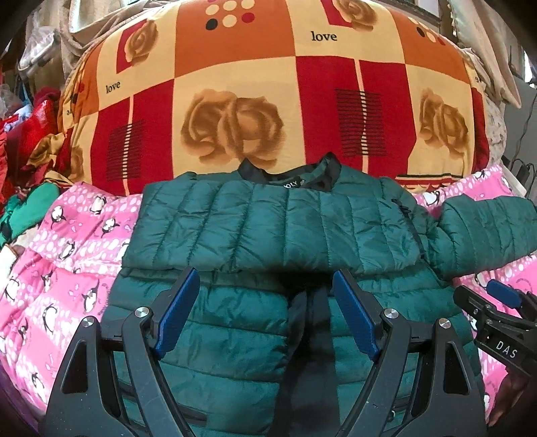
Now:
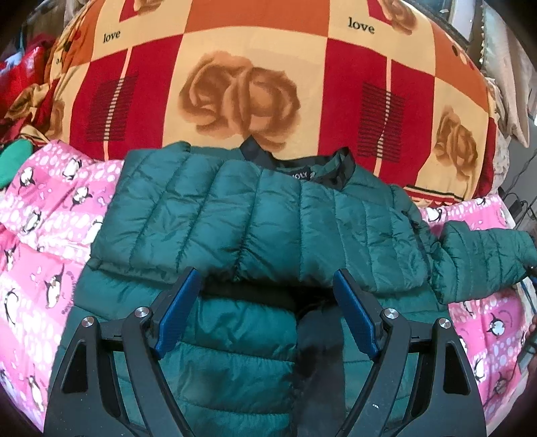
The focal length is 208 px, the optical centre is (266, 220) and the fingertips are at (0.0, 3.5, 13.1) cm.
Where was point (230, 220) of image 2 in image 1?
[228, 226]
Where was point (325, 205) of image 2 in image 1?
[309, 205]
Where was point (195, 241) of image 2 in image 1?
[201, 244]
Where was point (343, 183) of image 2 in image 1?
[331, 184]
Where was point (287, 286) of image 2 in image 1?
[276, 272]
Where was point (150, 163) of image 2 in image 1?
[164, 192]
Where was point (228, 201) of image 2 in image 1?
[226, 213]
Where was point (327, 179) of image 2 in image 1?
[315, 183]
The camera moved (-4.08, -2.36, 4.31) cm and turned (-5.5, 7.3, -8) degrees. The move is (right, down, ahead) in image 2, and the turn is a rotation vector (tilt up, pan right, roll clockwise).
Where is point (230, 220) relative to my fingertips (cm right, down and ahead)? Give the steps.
Match in image 1: (228, 226)
Lens distortion: small
Corrected for the turn = (228, 226) rotated by (5.5, -7.3, 8) degrees = (201, 198)
Parallax in x = 201 - 230 = -29 px
Pixels from centre = 201 - 266 = -65 px
Depth = (focal length × move right - pixels from centre × move ahead) / parallax = (208 × (-4.08) - (-65) × 4.31) / (-29) = (-848.64 - (-280.15)) / (-29) = -568.49 / (-29) = 19.6 cm
Right of the camera = (x - centre x) × depth / focal length = (230 - 266) × 19.6 / 208 = -3.4 cm
Down from the camera = (y - centre y) × depth / focal length = (220 - 220) × 19.6 / 208 = 0.0 cm
Offset = (right, down, depth) - fingertips = (-3.4, 0.0, 19.6) - (0.0, 3.5, 13.1) = (-3.4, -3.5, 6.5) cm
Between the fingers? no
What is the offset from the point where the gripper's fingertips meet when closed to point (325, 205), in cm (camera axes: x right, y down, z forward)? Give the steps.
Match in image 1: (309, 205)
Lens distortion: small
Corrected for the turn = (309, 205) rotated by (5.5, -7.3, 8) degrees = (285, 190)
Parallax in x = 285 - 325 = -40 px
Pixels from centre = 285 - 266 = 19 px
Depth = (focal length × move right - pixels from centre × move ahead) / parallax = (208 × (-4.08) - 19 × 4.31) / (-40) = (-848.64 - 81.89) / (-40) = -930.53 / (-40) = 23.3 cm
Right of the camera ≈ 6.8 cm
Down from the camera ≈ -1.7 cm
Offset = (right, down, depth) - fingertips = (6.8, -1.7, 23.3) - (0.0, 3.5, 13.1) = (6.8, -5.2, 10.2) cm
Between the fingers? no
